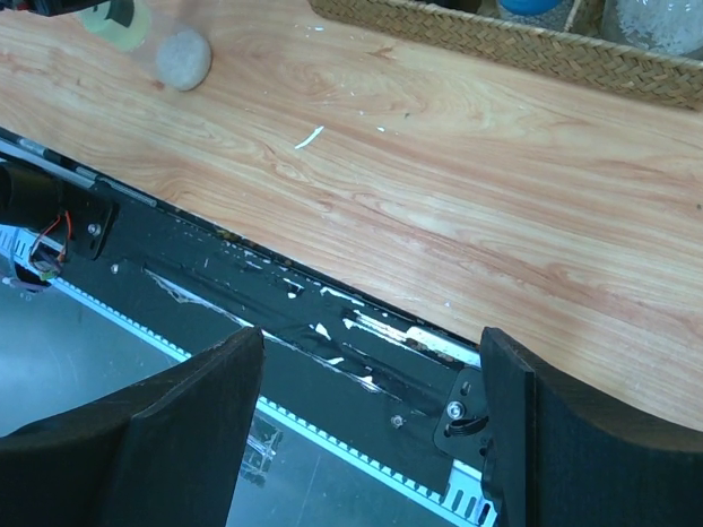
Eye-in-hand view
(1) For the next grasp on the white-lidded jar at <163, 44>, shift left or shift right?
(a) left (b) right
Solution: (a) left
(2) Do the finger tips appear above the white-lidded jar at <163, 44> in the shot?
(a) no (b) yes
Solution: (a) no
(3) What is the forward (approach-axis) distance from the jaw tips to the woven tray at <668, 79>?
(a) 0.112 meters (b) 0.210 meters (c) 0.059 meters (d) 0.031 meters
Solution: (b) 0.210 meters
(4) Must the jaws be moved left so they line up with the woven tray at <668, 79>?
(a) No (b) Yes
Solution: (a) No
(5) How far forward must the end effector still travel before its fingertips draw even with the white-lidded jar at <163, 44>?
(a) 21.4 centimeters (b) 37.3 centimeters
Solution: (b) 37.3 centimeters
